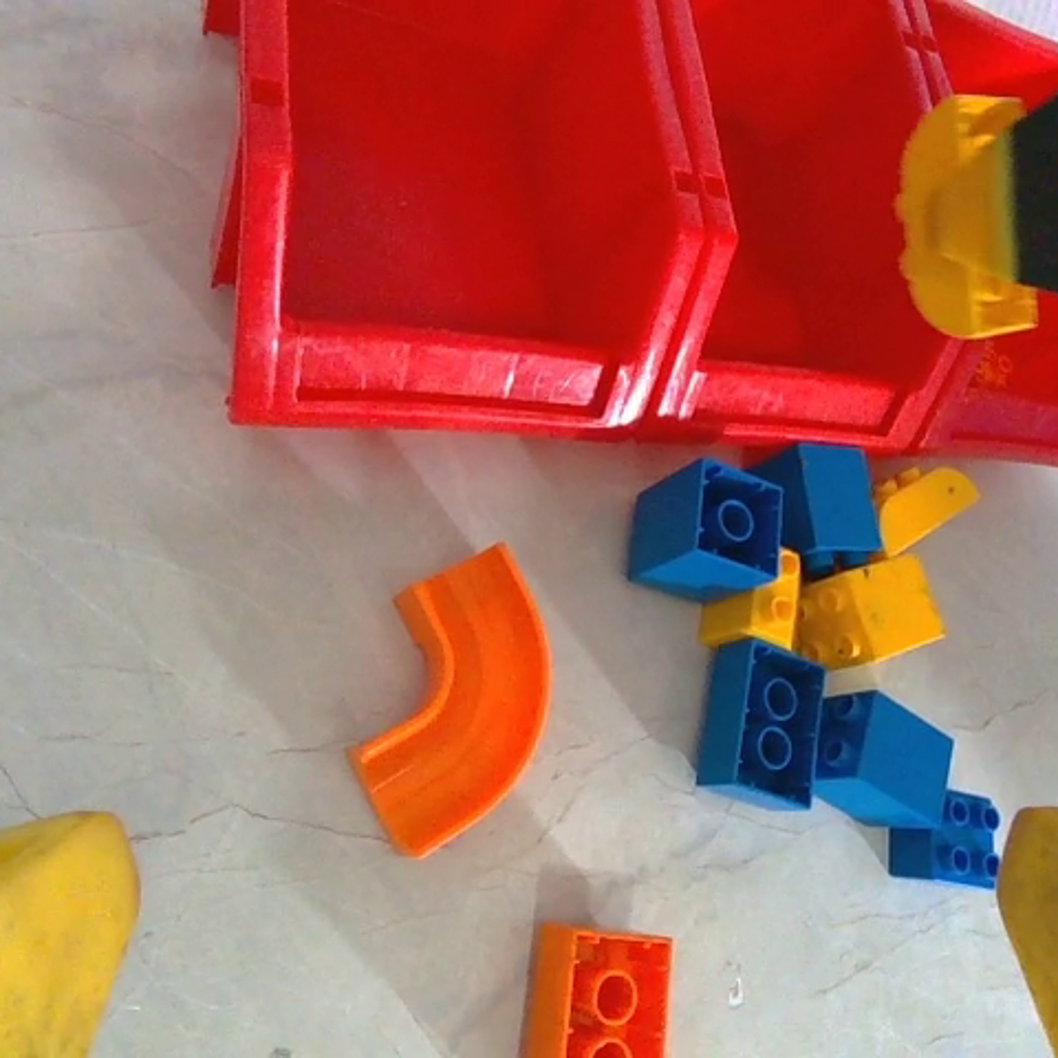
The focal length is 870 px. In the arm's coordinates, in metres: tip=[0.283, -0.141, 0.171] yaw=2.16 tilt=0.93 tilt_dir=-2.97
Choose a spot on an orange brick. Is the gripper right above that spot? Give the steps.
Orange brick: at (602, 1003)
Going straight down, the gripper lands at: (277, 862)
Offset right in the picture ~ 0.085 m
Offset up in the picture ~ -0.036 m
Picture right, in the arm's axes = (cos(yaw), sin(yaw)) = (cos(2.16), sin(2.16)) = (-0.556, 0.831)
Picture up, in the arm's axes = (-sin(yaw), cos(yaw)) = (-0.831, -0.556)
Move = offset right * picture right + offset up * picture up = 0.085 * (-0.556, 0.831) + (-0.036) * (-0.831, -0.556) = (-0.017, 0.091) m
New position = tip + move = (0.283, -0.141) + (-0.017, 0.091) = (0.266, -0.050) m
Distance to move = sqrt((-0.017)**2 + 0.091**2) = 0.093 m
Lined up (within 0.02 m)? 0.093 >= 0.02, so no
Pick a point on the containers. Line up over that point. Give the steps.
Containers: at (461, 201)
Going straight down, the gripper lands at: (277, 862)
Offset right in the picture ~ 0.037 m
Offset up in the picture ~ 0.214 m
Picture right, in the arm's axes = (cos(yaw), sin(yaw)) = (cos(2.16), sin(2.16)) = (-0.556, 0.831)
Picture up, in the arm's axes = (-sin(yaw), cos(yaw)) = (-0.831, -0.556)
Move = offset right * picture right + offset up * picture up = 0.037 * (-0.556, 0.831) + 0.214 * (-0.831, -0.556) = (-0.198, -0.088) m
New position = tip + move = (0.283, -0.141) + (-0.198, -0.088) = (0.085, -0.229) m
Distance to move = sqrt((-0.198)**2 + (-0.088)**2) = 0.217 m
Lined up already (within 0.02 m)? 0.217 >= 0.02, so no
